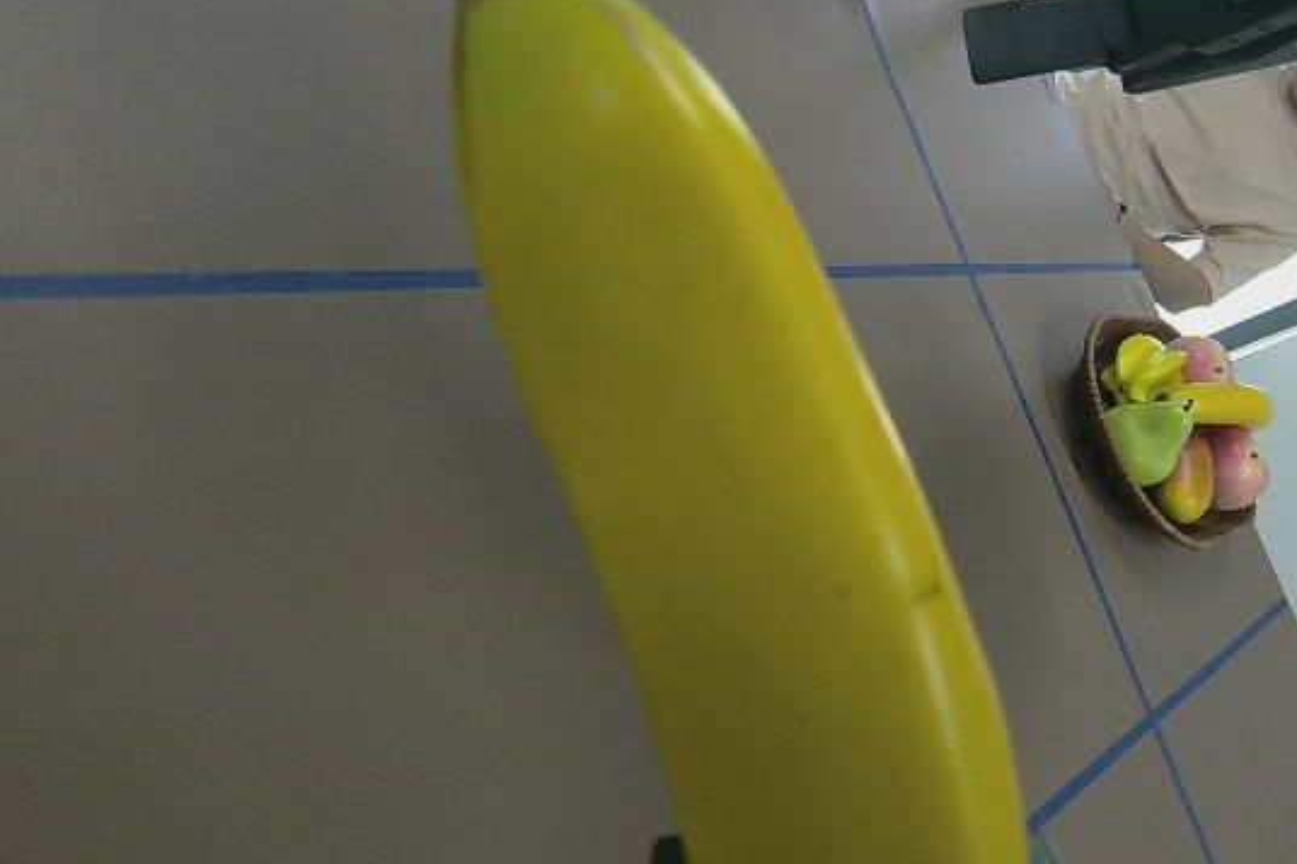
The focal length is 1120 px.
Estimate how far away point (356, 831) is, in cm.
43.4
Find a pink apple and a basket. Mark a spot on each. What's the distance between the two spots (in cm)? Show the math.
Pink apple: at (1235, 451), depth ~ 107.1 cm
Basket: at (1109, 330), depth ~ 108.5 cm
Offset in the image plane ~ 16.3 cm
Depth offset = 108.5 - 107.1 = 1.4 cm
Total distance = sqrt(offset in the image plane**2 + depth offset**2) = sqrt(16.3**2 + 1.4**2) = 16.4 cm
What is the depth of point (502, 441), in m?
0.558
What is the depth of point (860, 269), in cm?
86.6
